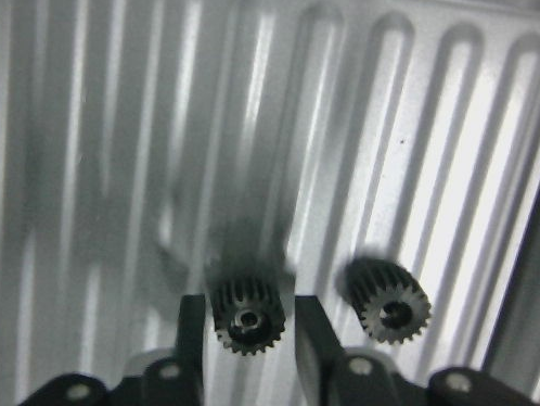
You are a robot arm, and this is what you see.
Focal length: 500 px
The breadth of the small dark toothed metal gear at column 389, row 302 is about 2.0cm.
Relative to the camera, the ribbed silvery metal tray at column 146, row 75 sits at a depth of 14.2cm.
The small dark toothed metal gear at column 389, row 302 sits 15.4cm from the camera.
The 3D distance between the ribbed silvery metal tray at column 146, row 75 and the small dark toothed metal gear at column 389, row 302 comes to 10.0cm.
